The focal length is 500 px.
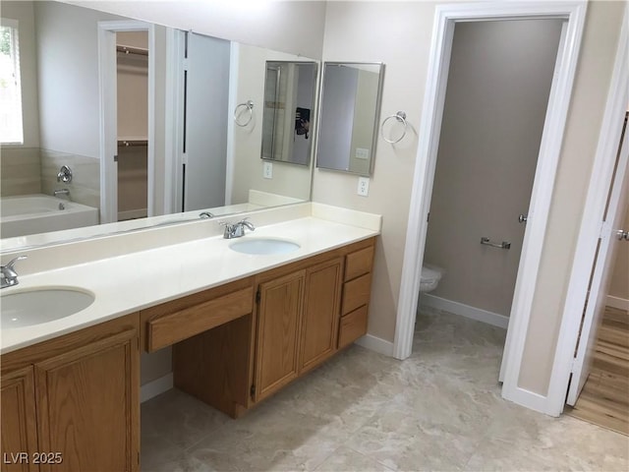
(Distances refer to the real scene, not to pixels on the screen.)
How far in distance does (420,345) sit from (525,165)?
1478 millimetres

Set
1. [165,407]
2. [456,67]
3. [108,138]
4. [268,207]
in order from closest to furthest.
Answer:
[108,138], [165,407], [268,207], [456,67]

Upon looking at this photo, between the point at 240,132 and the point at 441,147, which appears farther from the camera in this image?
the point at 441,147

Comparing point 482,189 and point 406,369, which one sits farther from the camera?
point 482,189

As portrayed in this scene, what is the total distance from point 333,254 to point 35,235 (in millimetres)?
1400

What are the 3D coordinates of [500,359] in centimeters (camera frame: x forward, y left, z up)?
(326, -120, -80)

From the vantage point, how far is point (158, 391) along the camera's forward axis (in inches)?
101

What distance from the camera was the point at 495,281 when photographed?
381 cm

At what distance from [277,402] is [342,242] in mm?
899

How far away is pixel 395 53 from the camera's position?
9.46ft

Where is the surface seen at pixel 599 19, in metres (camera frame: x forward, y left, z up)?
(2.29, -1.30, 0.99)

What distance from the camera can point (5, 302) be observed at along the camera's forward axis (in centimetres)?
166

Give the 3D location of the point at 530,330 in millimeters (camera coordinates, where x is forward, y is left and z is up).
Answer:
(2670, -1143, -503)

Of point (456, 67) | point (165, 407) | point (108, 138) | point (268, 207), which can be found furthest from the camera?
point (456, 67)

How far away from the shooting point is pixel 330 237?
2814mm

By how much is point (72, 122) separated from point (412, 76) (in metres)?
1.80

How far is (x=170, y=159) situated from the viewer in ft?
7.82

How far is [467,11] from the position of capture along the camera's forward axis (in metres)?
2.62

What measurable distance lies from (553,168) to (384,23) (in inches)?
49.1

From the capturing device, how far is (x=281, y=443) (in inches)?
88.9

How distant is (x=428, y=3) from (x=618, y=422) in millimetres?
2453

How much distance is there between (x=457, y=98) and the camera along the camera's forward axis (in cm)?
379

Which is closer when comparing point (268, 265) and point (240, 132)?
point (268, 265)
